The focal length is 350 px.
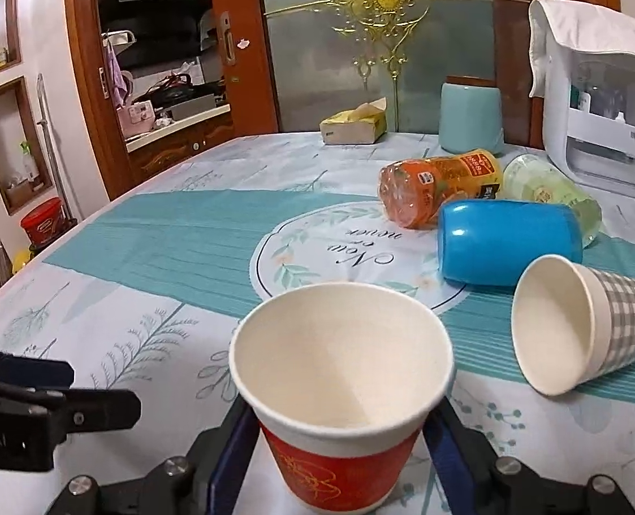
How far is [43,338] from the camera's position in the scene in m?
0.25

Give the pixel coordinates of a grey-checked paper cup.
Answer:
(588, 324)

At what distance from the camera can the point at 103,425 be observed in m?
0.11

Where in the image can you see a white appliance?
(629, 129)

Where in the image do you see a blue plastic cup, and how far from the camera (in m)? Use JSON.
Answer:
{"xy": [509, 243], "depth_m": 0.203}

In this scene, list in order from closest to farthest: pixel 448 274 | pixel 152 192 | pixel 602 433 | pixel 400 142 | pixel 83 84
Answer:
1. pixel 602 433
2. pixel 448 274
3. pixel 152 192
4. pixel 400 142
5. pixel 83 84

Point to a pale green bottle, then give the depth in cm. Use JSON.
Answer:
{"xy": [550, 190], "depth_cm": 26.1}

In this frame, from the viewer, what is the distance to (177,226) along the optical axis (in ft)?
1.33

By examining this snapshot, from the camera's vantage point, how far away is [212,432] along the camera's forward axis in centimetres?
9.1

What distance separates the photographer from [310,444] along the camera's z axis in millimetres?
84

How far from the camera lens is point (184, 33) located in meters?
1.89

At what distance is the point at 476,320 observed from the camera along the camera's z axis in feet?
0.68

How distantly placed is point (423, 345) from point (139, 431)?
0.17 metres

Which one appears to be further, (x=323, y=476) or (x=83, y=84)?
(x=83, y=84)

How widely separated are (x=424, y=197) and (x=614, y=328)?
0.655ft

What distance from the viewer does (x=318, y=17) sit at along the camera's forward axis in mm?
667

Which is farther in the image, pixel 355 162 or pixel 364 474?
pixel 355 162

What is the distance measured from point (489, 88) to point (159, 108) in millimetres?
1576

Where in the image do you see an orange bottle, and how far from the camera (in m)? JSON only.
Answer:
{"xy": [436, 184], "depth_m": 0.293}

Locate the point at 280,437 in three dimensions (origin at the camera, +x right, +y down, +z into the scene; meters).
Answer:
(-0.011, 0.052, 0.091)

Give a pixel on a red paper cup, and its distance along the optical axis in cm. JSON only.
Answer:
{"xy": [339, 415], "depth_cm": 13.3}

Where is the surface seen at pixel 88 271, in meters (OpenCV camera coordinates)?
(-0.277, 0.006, 0.353)

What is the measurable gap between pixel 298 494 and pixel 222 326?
0.14m
